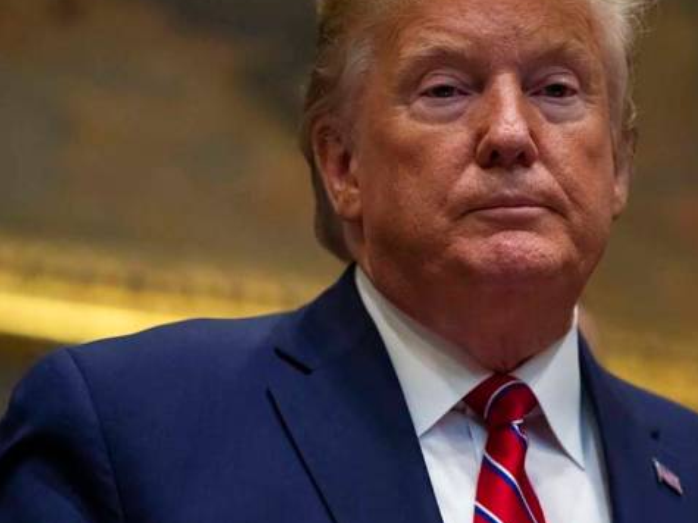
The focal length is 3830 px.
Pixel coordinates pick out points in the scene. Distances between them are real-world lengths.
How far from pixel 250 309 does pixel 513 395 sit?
6.49m

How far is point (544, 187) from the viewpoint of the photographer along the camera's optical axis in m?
6.02

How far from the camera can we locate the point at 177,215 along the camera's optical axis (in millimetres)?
12634

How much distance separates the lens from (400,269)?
6.15m

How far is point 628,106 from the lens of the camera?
6.81 m

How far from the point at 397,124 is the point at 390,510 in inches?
31.0

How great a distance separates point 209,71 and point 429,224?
6.91m

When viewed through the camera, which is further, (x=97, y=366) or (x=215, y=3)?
(x=215, y=3)

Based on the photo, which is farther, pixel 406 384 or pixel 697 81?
pixel 697 81

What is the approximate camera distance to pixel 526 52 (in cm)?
617

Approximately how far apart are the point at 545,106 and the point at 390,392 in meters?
0.56

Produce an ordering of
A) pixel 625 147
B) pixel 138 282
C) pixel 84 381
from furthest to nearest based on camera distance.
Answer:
pixel 138 282 > pixel 625 147 > pixel 84 381

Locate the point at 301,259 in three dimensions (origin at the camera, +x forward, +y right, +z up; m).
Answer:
(12.70, -0.16, 0.01)

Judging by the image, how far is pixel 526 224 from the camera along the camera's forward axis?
5.97 metres

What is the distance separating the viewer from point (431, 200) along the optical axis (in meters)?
6.01

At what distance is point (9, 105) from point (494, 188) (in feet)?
22.3

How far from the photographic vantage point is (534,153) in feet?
19.7

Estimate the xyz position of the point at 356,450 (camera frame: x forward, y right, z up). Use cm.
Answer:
(582, 1, -29)

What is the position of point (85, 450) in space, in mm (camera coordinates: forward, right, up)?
(5519, -379, -272)

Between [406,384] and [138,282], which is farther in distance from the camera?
[138,282]

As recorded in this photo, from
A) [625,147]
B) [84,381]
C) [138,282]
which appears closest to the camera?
[84,381]

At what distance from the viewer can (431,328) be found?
6157mm

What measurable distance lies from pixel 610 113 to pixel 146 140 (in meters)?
6.21
